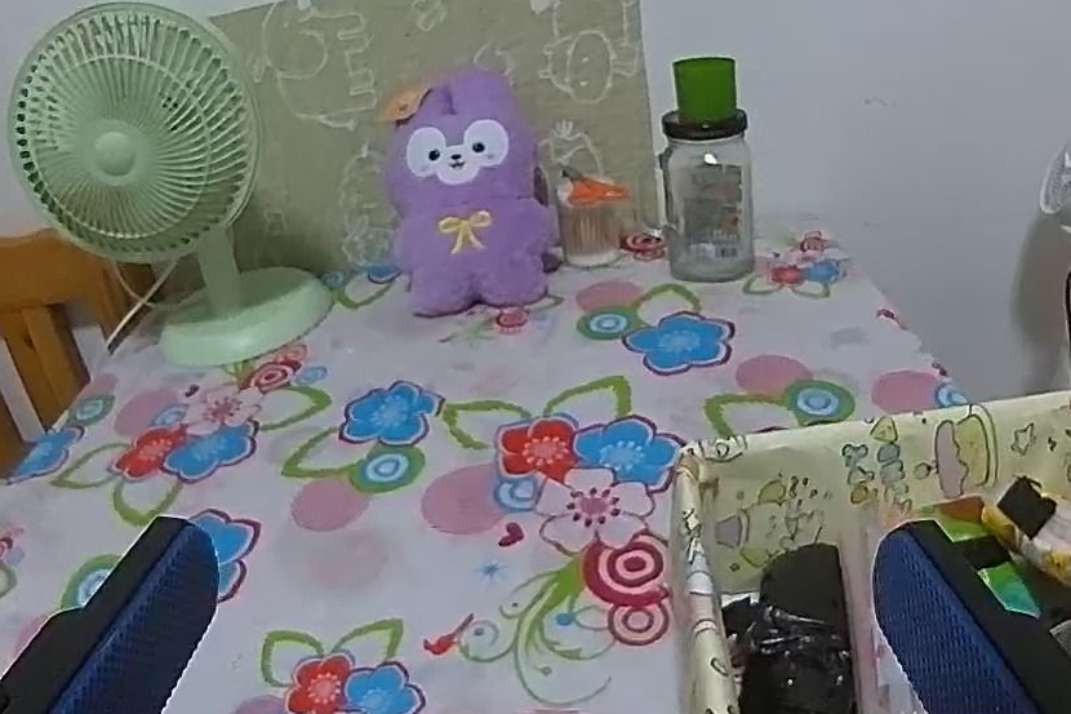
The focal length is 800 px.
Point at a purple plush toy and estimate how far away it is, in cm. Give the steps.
Location: (470, 194)
Edge pixels: (392, 199), (533, 183)
Apparent size = √((533 - 392)² + (199 - 183)²) = 142 px
Physical size ≈ 12.5 cm
Distance = focal length × physical size / apparent size = 800 × 12.5 / 142 = 70.4 cm
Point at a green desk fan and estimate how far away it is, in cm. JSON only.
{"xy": [151, 165], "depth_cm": 53.8}
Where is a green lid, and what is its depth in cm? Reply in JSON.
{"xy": [705, 89], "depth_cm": 61.5}
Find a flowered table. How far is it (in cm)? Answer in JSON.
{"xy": [422, 514], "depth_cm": 44.8}
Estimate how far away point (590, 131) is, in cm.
76.6
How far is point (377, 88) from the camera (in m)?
0.74
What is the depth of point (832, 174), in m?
0.78
